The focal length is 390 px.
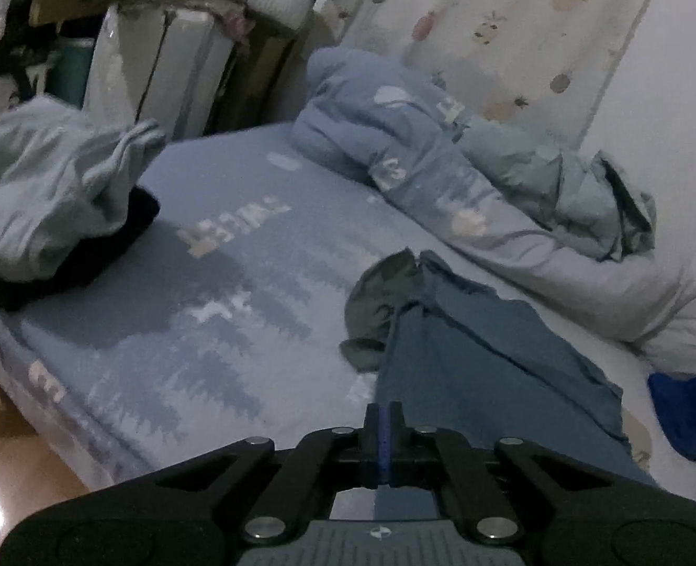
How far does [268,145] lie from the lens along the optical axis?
93.5 centimetres

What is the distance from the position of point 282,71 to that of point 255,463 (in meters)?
1.53

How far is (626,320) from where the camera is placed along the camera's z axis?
834 millimetres

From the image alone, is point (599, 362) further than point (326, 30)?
No

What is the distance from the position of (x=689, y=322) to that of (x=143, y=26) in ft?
5.73

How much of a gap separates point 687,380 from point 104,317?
1360 millimetres

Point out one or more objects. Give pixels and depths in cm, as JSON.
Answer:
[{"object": "bed", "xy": [223, 276], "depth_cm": 48.1}, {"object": "rumpled quilt", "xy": [474, 192], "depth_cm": 85.0}]

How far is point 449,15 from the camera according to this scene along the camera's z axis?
1.17 m

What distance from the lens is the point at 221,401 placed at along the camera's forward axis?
13.41 inches

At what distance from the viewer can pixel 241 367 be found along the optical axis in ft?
1.25

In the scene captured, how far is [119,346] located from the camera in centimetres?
33.5

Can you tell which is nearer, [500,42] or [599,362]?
[599,362]

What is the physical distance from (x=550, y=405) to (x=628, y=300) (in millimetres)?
528

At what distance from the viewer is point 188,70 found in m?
0.94

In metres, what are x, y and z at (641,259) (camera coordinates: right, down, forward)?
(0.760, -0.079, 0.806)

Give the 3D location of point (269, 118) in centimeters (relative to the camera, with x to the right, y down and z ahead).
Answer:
(-31.1, -64.1, 140.0)

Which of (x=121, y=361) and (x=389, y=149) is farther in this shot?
(x=389, y=149)

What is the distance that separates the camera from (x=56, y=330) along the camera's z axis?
31.2 cm
